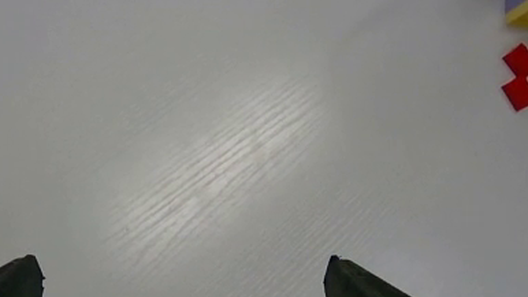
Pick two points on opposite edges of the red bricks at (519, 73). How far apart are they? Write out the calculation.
Actual span ~ 5.5 cm
Edge pixels: (518, 111), (521, 44)
Apparent span = sqrt((521 - 518)**2 + (111 - 44)**2) = 67 px
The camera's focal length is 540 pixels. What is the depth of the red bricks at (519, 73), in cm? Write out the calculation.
Depth = focal length * actual span / apparent span = 540 * 5.5 / 67 = 44.3 cm
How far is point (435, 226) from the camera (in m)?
0.391
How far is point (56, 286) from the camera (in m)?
0.328
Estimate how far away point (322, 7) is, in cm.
39.9
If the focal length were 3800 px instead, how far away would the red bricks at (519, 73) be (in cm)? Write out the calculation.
Depth = focal length * actual span / apparent span = 3800 * 5.5 / 67 = 311.9 cm
